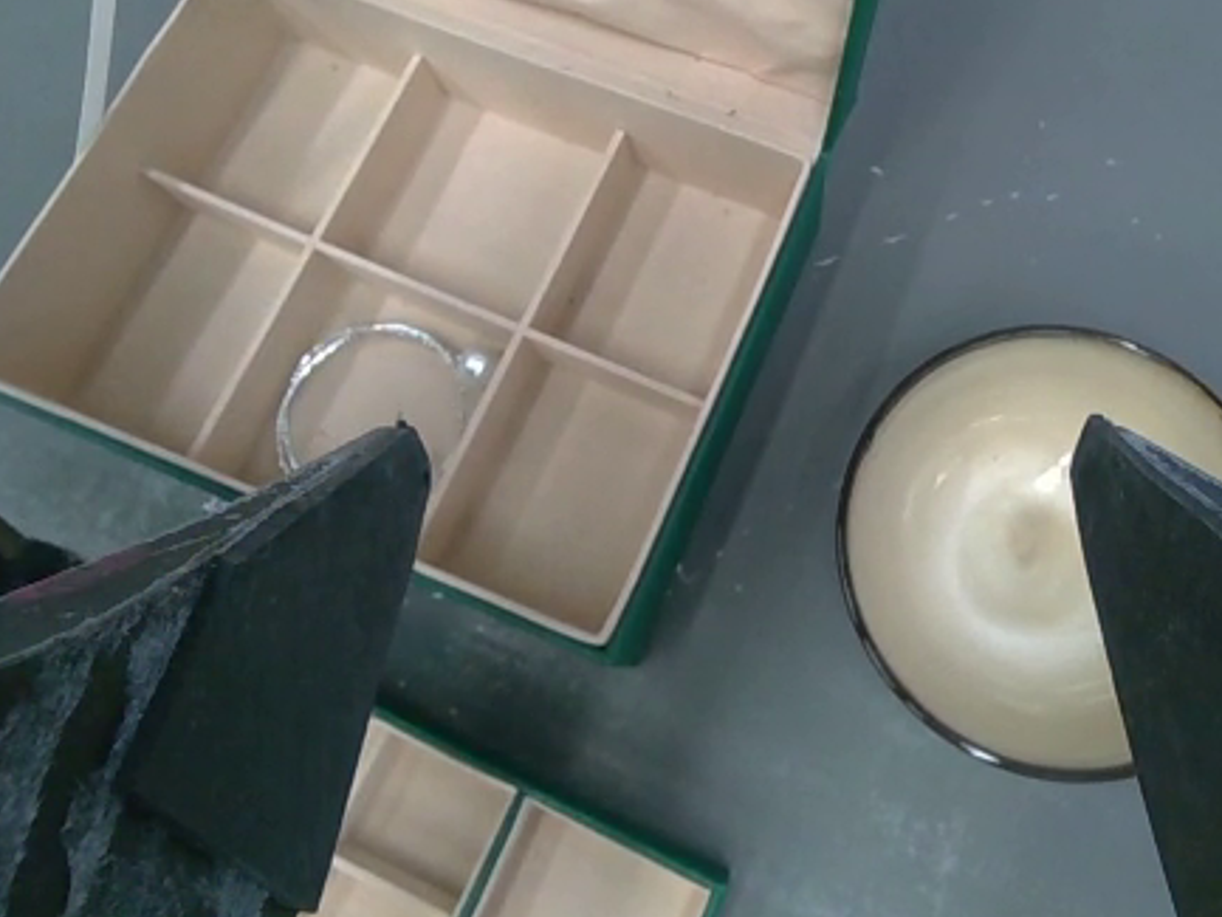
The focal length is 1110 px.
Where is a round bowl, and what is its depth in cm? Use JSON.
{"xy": [960, 548], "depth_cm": 36.6}
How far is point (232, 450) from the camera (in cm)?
36.7
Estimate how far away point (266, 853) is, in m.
0.103
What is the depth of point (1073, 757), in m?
0.307
